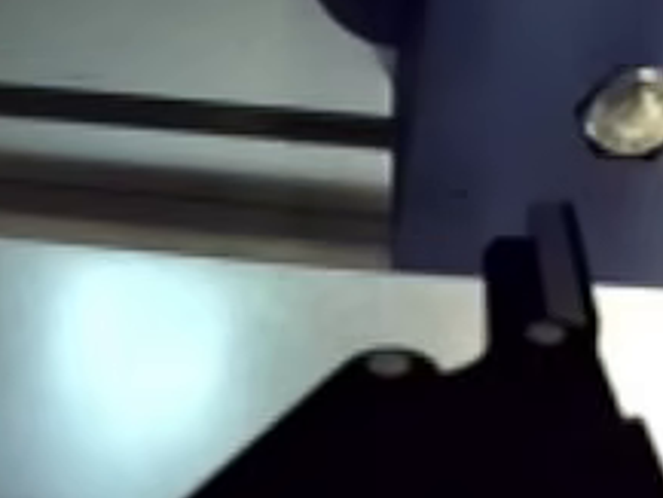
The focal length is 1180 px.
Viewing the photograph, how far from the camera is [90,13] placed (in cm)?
26.2

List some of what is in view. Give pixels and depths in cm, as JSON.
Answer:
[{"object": "bolt", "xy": [633, 114], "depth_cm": 19.2}]

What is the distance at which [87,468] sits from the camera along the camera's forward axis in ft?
1.096

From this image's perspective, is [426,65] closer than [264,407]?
Yes

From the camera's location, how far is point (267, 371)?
0.308 m

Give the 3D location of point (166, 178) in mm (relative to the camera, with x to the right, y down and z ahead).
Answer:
(-41, -17, 290)

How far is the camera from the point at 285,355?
1.000ft

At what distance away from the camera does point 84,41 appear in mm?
266

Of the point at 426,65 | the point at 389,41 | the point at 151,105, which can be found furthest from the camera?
the point at 151,105

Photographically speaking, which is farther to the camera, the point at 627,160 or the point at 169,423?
the point at 169,423

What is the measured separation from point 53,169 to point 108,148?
16 mm

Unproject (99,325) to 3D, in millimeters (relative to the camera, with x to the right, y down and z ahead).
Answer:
(-60, 20, 301)

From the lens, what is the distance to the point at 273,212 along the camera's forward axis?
29.2 cm

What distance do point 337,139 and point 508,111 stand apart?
3.66 inches

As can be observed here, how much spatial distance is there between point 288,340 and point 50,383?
0.068m

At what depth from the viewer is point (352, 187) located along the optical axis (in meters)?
0.289

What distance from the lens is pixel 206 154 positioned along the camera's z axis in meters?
0.285

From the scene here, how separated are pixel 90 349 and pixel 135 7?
9.5 centimetres
